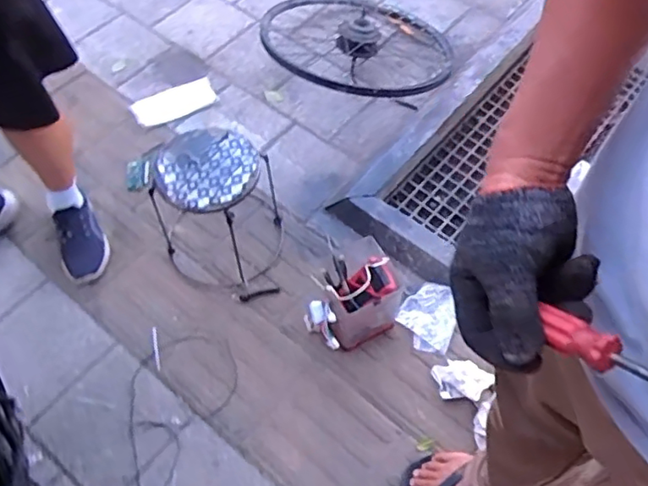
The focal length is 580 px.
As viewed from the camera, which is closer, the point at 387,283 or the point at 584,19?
the point at 584,19

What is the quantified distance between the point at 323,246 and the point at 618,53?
106.3 centimetres

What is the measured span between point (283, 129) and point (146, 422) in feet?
2.712

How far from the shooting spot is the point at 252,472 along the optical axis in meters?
1.142

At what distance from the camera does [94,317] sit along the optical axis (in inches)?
51.66

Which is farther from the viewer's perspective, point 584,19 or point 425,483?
point 425,483

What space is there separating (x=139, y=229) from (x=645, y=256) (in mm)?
1246

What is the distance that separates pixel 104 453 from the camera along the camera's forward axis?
1.140 meters

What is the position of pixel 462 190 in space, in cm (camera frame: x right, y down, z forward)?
(37.2, -14.0, 154.8)

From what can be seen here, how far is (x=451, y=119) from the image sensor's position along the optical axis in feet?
5.294

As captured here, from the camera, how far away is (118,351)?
1271 millimetres

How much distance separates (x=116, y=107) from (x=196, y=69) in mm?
262

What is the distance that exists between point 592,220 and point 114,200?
1262 millimetres

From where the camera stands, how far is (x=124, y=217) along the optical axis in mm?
1438

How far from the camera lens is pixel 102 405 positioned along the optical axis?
1.189 m

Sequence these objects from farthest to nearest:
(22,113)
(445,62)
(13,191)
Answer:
(445,62) → (13,191) → (22,113)

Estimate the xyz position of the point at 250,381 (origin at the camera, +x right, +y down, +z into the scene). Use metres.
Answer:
(-0.156, 0.295, 1.227)

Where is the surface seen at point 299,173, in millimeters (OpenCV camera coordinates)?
(-64, -184, 1517)

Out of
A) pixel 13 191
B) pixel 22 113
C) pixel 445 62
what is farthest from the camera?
pixel 445 62

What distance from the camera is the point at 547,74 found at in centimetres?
40.0

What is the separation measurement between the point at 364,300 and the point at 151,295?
20.34 inches

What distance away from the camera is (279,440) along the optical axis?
117.0 centimetres

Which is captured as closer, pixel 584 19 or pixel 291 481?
pixel 584 19
